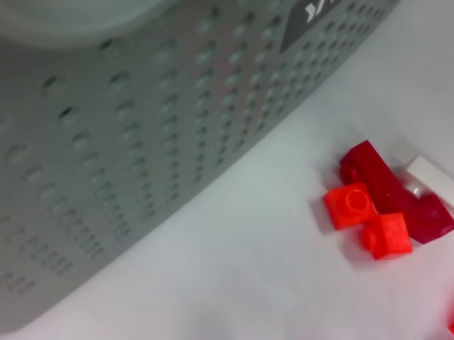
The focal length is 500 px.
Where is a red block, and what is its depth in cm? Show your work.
Pixel: (350, 206)
Edge pixels: (329, 213), (369, 197)
Span in pixels = sqrt((369 - 329)**2 + (213 - 197)**2) = 43 px
Actual span ~ 1.7 cm
Depth = focal length * actual span / span in pixels = 500 * 1.7 / 43 = 19.8 cm
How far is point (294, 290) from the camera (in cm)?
20.0
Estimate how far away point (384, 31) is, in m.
0.24
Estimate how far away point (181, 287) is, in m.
0.20
